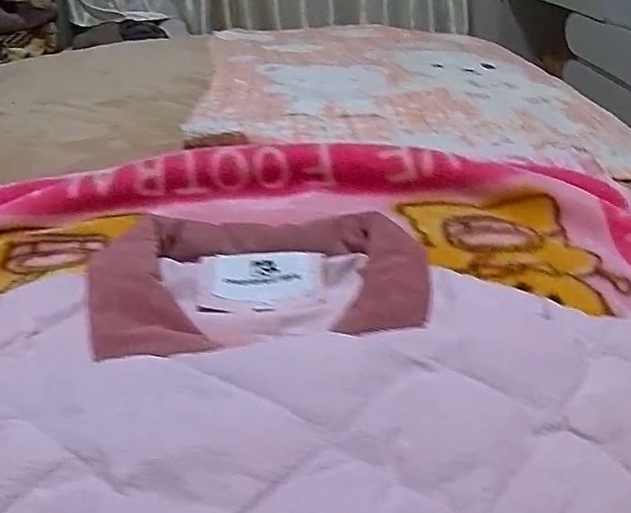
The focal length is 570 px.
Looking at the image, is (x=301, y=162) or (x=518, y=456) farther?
(x=301, y=162)

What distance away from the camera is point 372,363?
281mm

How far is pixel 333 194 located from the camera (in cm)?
56.2

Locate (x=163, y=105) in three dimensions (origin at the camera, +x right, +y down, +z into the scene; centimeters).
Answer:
(-23.7, -26.1, 90.7)

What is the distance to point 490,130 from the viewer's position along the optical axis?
781 mm

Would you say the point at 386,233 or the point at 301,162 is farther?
the point at 301,162

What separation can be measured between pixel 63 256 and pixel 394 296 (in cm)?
30.5

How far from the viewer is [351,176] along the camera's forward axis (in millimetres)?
568

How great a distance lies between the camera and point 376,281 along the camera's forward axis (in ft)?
1.214

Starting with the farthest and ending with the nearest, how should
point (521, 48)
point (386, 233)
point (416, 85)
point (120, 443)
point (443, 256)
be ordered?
point (521, 48) > point (416, 85) > point (443, 256) > point (386, 233) > point (120, 443)

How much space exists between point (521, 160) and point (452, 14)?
2.201 metres

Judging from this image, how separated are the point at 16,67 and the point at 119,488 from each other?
4.986 feet

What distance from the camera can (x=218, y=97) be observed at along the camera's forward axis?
2.961 feet

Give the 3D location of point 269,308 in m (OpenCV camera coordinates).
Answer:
(-0.031, 0.035, 0.380)

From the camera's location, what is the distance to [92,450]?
0.227 m

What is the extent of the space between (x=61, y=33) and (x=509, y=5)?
214.9cm

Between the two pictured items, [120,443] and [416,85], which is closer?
[120,443]

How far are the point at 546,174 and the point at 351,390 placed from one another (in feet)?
1.413

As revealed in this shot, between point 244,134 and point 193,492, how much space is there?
545mm

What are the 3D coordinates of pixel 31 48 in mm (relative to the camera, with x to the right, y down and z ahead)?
(-1068, -915, 2003)

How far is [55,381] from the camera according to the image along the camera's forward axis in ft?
0.885

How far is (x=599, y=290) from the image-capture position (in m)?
0.445

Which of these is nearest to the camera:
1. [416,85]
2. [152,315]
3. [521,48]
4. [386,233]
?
[152,315]
